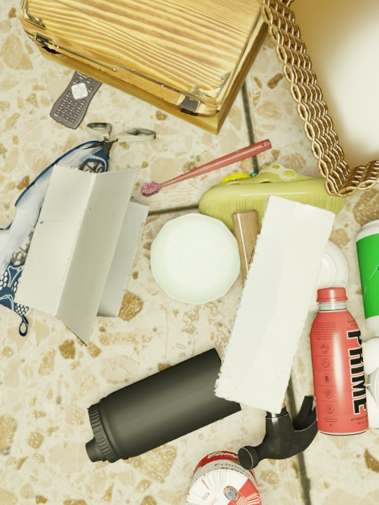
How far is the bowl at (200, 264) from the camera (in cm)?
84.2
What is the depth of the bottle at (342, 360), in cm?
79.2
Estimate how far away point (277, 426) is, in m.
0.779
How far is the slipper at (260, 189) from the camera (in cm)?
83.8
